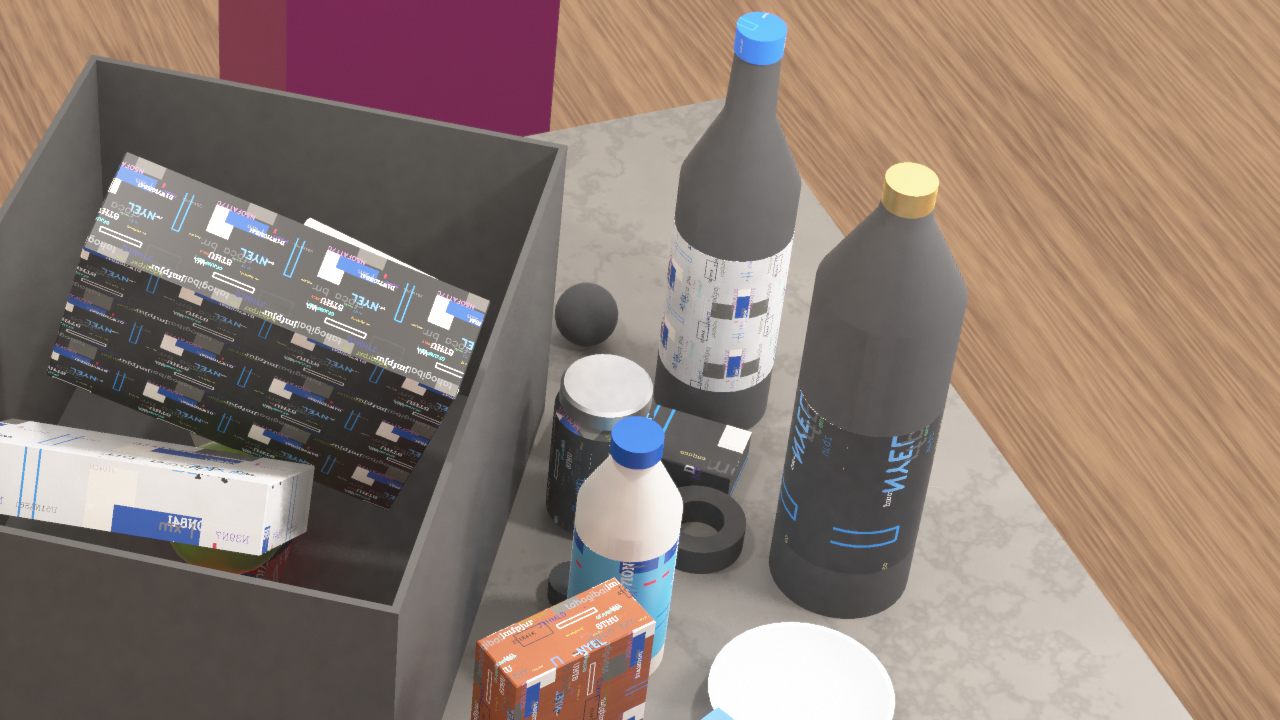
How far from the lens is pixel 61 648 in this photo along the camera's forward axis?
59.71 inches

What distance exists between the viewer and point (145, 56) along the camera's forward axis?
11.708ft

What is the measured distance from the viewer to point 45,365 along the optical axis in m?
1.787

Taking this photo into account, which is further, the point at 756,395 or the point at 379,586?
the point at 756,395

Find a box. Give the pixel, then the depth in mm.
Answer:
[263, 332], 1509 mm

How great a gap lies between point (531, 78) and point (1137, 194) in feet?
2.777

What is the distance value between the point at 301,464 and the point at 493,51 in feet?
4.974

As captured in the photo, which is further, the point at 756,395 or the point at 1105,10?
the point at 1105,10

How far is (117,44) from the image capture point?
141.02 inches

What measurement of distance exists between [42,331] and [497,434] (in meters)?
0.301

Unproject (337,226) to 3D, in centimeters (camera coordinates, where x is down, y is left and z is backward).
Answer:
(-8.4, 19.1, -181.6)

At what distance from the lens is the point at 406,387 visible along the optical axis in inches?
59.72

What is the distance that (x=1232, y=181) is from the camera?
3570 millimetres

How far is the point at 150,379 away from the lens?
62.61 inches

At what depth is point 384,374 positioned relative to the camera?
1511 millimetres

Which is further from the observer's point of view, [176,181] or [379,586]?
[379,586]

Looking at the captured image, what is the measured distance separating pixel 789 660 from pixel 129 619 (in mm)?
431

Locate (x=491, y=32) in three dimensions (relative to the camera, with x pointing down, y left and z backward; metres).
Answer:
(-0.346, 0.157, -3.048)
